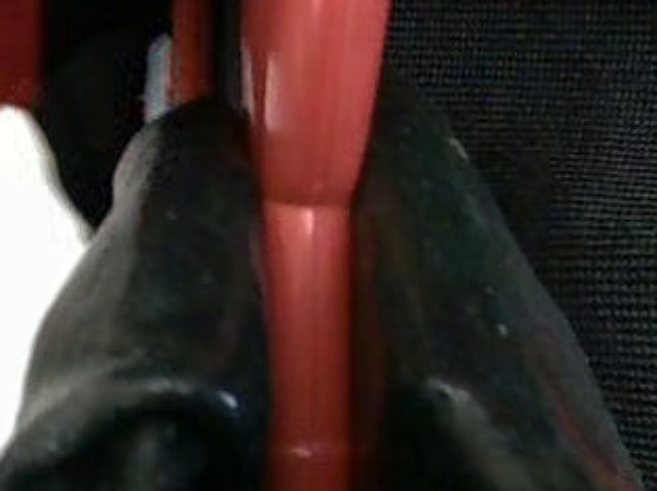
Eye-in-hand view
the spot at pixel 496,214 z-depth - 6.7 centimetres
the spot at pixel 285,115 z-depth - 6.2 centimetres
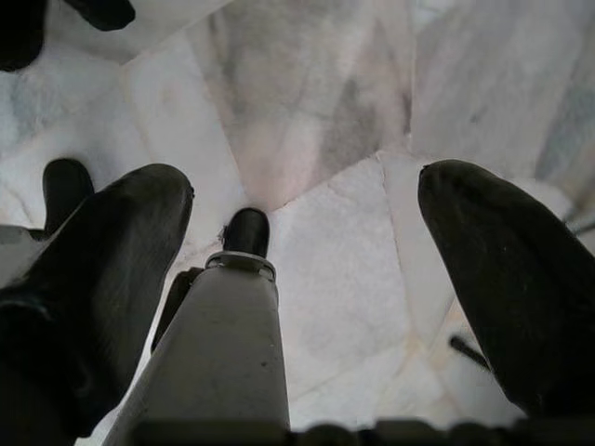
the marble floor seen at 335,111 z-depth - 60.7 centimetres
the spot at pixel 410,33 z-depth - 60.1 centimetres
